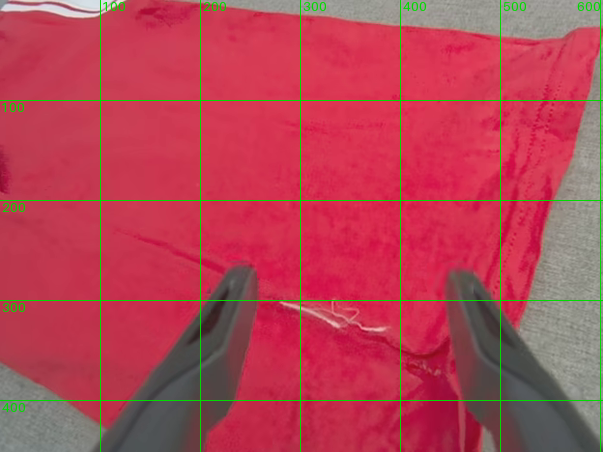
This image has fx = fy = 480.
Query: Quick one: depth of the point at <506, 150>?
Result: The point at <506, 150> sits about 20.6 cm away.
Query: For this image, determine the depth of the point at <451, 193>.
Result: Approximately 20.2 cm.
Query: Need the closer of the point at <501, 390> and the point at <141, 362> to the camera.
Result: It looks like the point at <501, 390> is nearer.
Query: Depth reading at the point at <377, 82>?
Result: That's 25.1 cm.
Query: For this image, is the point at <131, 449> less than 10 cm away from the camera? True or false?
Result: true
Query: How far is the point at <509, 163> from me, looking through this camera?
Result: That's 20.2 cm.
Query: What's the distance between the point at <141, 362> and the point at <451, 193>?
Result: Approximately 15.0 cm.
